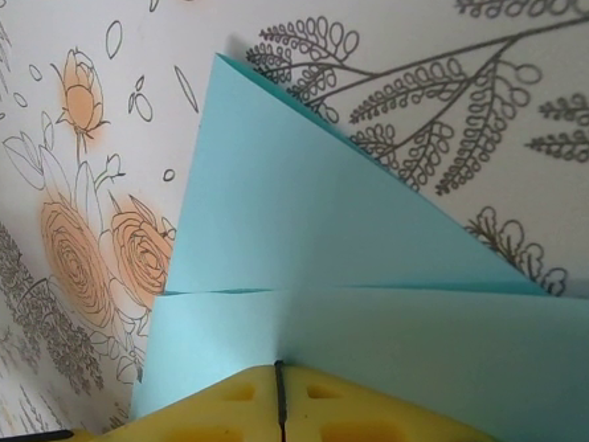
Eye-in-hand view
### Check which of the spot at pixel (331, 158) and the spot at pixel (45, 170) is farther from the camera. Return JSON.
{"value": "spot at pixel (45, 170)"}

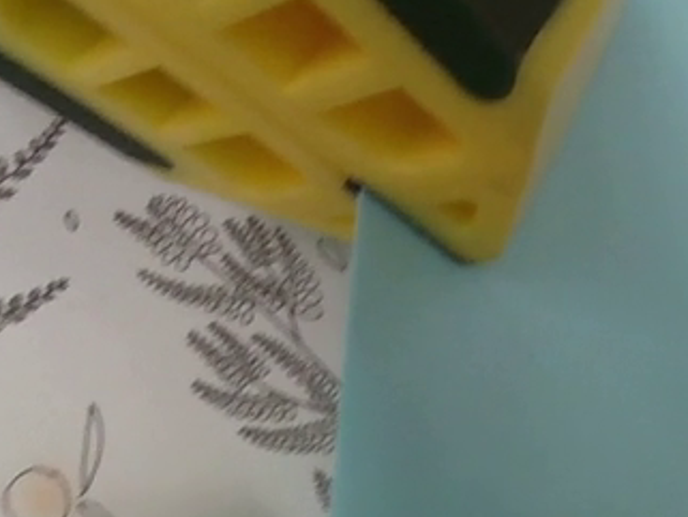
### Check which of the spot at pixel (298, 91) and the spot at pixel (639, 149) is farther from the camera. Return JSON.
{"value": "spot at pixel (639, 149)"}

